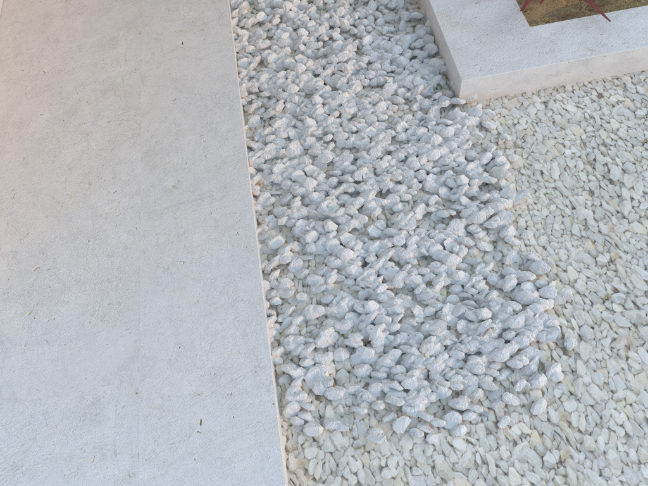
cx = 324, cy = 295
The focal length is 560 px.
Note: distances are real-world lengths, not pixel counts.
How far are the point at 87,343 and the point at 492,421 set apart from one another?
124 cm

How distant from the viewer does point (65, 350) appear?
1744mm

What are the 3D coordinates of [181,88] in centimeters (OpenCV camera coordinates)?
(-58, -84, 227)

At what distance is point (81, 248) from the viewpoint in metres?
1.93

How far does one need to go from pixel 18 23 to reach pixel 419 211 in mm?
2109

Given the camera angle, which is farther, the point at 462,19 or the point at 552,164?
the point at 462,19

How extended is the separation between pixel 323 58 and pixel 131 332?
1.41 metres

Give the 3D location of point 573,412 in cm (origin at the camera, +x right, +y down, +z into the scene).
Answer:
(70, 33, 156)

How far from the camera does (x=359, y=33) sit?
239 centimetres

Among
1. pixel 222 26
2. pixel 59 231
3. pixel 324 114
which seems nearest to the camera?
pixel 59 231

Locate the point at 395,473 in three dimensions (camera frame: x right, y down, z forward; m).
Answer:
(0.20, 0.49, 1.53)

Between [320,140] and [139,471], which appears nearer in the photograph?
[139,471]

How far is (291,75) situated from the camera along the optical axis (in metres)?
2.28

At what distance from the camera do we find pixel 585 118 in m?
2.07

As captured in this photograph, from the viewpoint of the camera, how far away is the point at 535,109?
2.11 metres

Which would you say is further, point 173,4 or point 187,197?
point 173,4

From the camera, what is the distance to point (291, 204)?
6.47ft

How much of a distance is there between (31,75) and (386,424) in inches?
82.7

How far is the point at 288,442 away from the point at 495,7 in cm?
188

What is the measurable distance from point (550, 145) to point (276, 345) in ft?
4.03

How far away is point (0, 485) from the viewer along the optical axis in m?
1.56

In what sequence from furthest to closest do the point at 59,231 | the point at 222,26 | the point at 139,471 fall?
the point at 222,26
the point at 59,231
the point at 139,471

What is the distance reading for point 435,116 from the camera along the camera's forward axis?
214cm
